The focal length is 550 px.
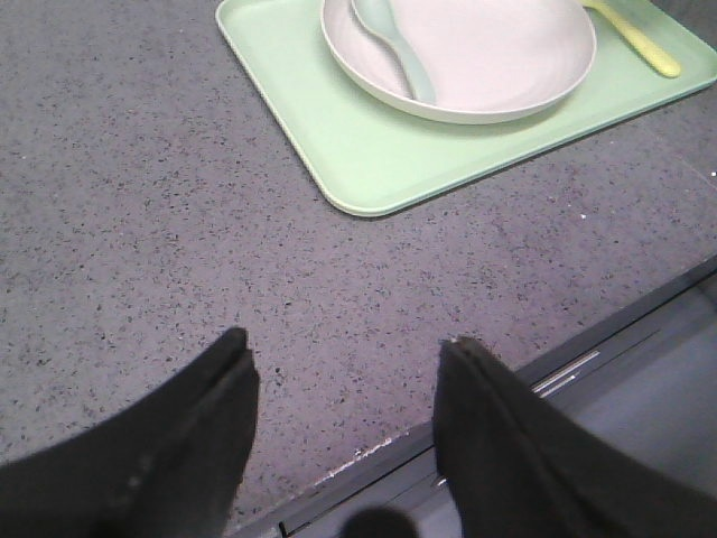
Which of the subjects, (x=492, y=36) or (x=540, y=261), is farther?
(x=492, y=36)

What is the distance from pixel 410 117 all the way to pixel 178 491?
1.246 feet

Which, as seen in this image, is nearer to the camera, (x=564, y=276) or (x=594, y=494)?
(x=594, y=494)

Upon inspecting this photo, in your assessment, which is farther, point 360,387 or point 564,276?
point 564,276

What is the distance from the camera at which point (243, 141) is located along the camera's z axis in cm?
40.6

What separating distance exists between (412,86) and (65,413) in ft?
1.03

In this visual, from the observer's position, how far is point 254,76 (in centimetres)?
43.5

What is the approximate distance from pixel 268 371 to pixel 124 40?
32.2cm

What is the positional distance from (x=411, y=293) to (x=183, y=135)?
0.679 feet

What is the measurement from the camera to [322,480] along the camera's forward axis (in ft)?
0.91

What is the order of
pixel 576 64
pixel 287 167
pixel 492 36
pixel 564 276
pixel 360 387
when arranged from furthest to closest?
1. pixel 492 36
2. pixel 576 64
3. pixel 287 167
4. pixel 564 276
5. pixel 360 387

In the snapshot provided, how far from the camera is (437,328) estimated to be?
32.9 cm

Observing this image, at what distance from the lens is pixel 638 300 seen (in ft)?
1.15

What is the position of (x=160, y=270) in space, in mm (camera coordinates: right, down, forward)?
(-123, 16, 341)

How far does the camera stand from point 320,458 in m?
0.28

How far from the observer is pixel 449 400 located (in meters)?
0.11

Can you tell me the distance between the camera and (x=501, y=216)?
380mm

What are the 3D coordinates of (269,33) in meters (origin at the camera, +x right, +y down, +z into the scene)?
(-0.078, -0.182, 0.477)

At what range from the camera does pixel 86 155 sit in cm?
39.0

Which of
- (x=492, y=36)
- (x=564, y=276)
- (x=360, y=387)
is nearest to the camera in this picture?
(x=360, y=387)

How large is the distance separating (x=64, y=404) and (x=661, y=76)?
19.85 inches

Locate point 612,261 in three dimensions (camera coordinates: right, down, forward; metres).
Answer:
(0.166, 0.012, 0.364)

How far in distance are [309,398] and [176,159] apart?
200mm
